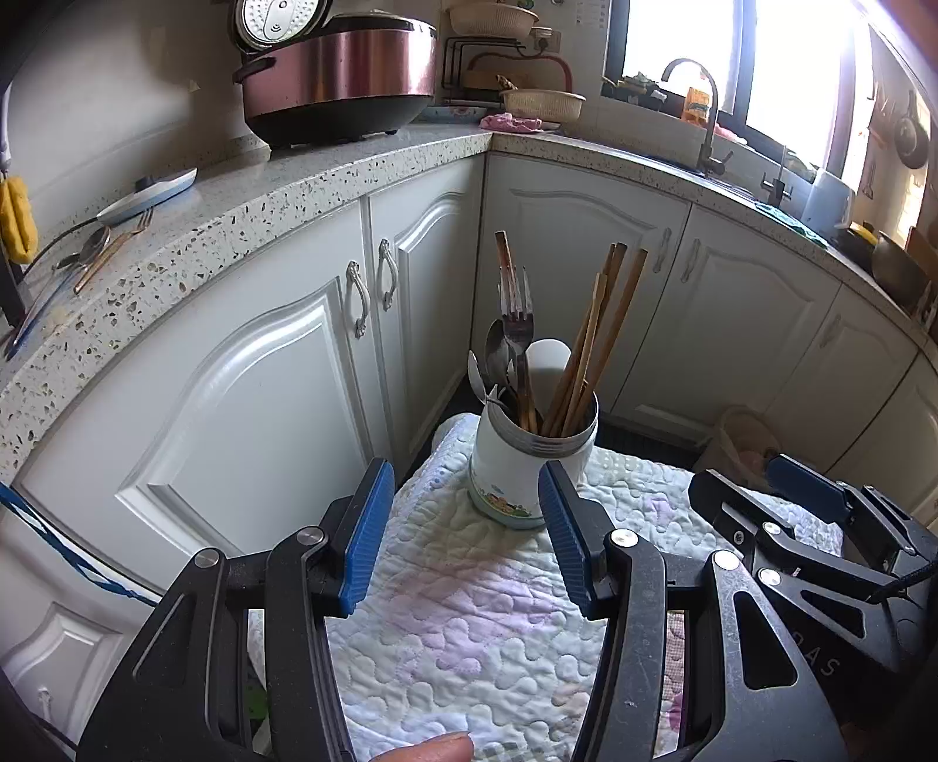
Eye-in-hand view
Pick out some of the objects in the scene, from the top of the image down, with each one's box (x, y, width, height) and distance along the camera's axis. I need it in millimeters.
metal faucet: [661, 57, 72, 119], 763 mm
beige plastic basket: [501, 89, 85, 34], 742 mm
pink cloth: [480, 113, 62, 21], 640 mm
wooden chopstick: [495, 230, 43, 204], 277 mm
wooden chopstick: [542, 244, 74, 193], 284 mm
wooden chopstick: [573, 249, 75, 172], 267 mm
metal fork: [499, 267, 39, 167], 245 mm
wooden chopstick: [560, 273, 47, 164], 254 mm
metal spoon: [484, 319, 25, 69], 258 mm
white utensil canister: [468, 394, 131, 135], 262 mm
white quilted mat: [328, 414, 514, 348], 252 mm

